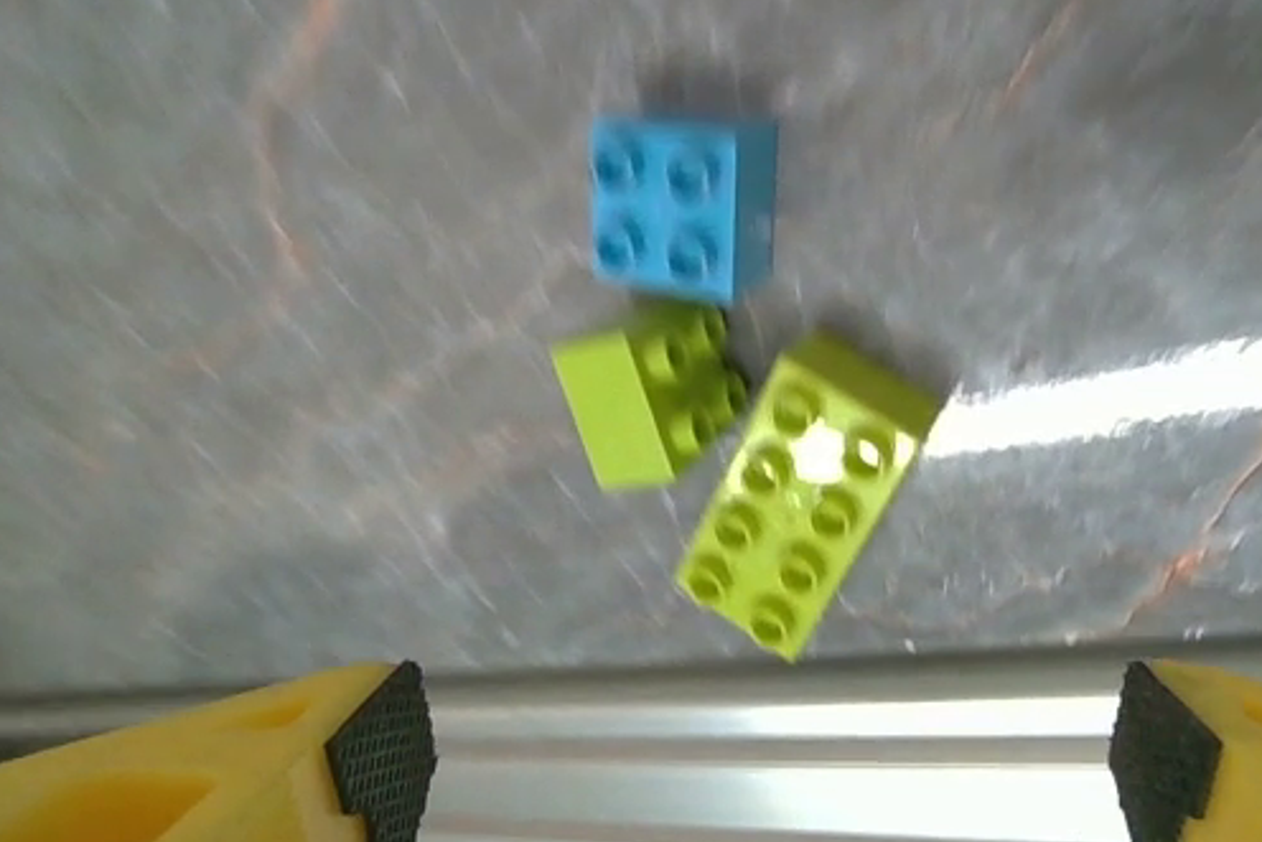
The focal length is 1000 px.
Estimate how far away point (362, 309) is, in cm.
26.0
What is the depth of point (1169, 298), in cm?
17.7
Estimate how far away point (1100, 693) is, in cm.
20.9
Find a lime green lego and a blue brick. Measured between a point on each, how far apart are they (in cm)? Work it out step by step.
Lime green lego: at (838, 431), depth ≈ 19.2 cm
Blue brick: at (685, 189), depth ≈ 18.7 cm
Offset across the image ≈ 5.4 cm
Depth offset = 19.2 - 18.7 = 0.5 cm
Straight-line distance = sqrt(offset across the image^2 + depth offset^2) = sqrt(5.4^2 + 0.5^2) = 5.4 cm
